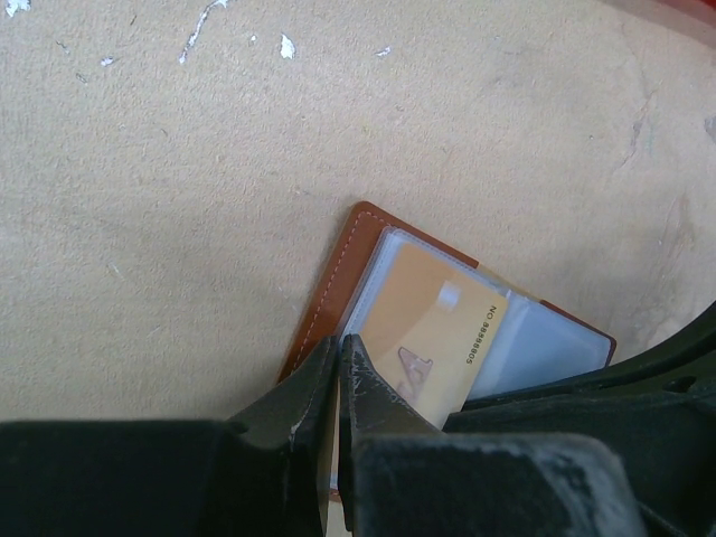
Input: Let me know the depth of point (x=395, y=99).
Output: 0.162 m.
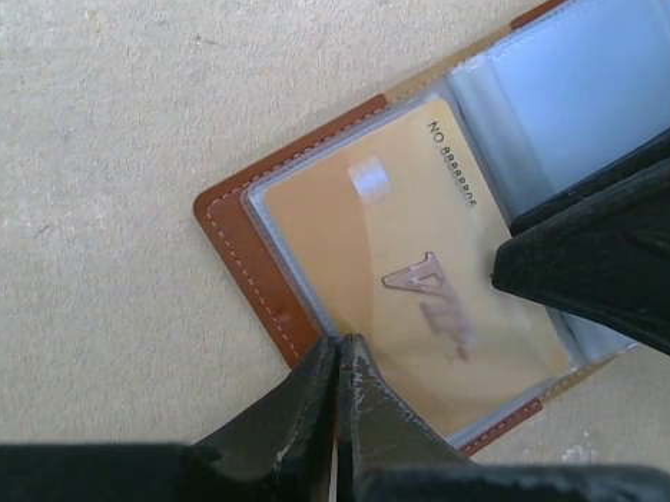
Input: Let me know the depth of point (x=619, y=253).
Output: 0.122 m.
